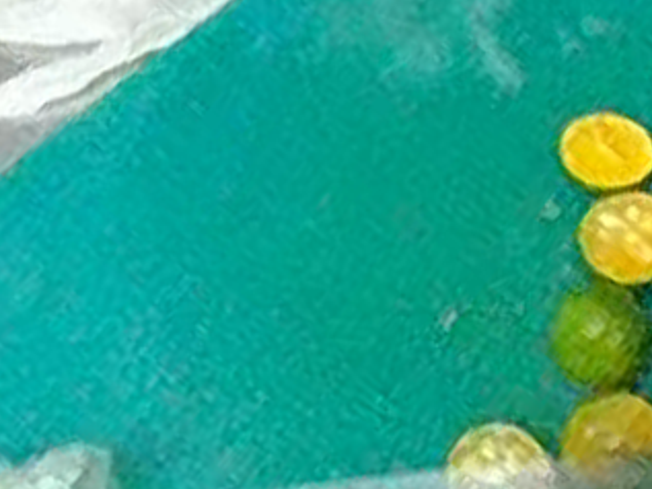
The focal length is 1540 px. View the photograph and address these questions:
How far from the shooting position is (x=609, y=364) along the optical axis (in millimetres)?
379

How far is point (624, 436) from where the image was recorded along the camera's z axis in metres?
0.375

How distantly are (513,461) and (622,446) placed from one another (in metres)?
0.027

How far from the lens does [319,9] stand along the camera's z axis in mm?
443

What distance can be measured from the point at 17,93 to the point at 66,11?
1.10 inches

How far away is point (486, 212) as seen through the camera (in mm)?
415

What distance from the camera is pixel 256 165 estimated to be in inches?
16.98

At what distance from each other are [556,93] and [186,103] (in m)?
0.103

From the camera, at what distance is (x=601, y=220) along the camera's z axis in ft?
1.303

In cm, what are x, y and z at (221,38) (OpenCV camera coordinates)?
(-2.9, -5.9, 44.6)

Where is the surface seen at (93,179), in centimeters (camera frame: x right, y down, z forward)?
(-6.2, -1.8, 43.6)

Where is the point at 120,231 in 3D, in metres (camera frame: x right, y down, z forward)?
(-0.054, -0.004, 0.428)

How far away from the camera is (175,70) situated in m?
0.446

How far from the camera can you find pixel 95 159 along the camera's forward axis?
0.439 m

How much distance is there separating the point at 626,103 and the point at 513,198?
4.0 cm

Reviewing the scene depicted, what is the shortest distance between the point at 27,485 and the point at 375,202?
0.114 m

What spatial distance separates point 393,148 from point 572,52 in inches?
2.22

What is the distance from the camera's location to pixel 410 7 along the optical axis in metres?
0.437
